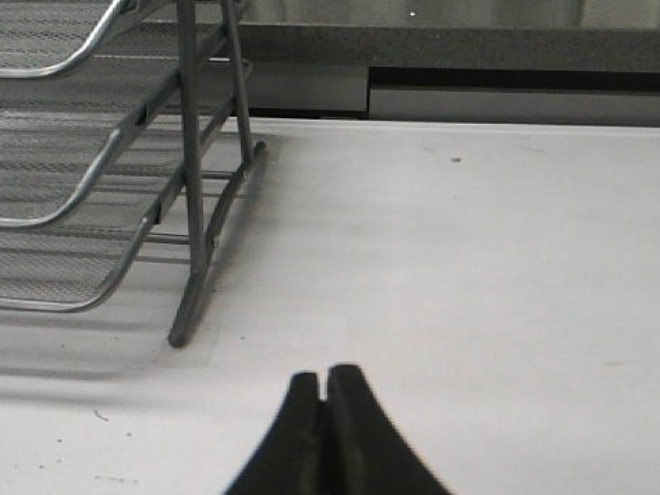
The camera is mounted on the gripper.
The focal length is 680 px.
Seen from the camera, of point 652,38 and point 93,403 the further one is point 652,38.
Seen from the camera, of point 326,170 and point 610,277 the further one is point 326,170.
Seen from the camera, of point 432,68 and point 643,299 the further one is point 432,68.
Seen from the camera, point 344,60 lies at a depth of 65.9 cm.
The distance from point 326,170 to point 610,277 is 24.7 cm.
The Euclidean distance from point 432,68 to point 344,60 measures 8.7 cm.
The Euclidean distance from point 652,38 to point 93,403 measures 56.1 cm.
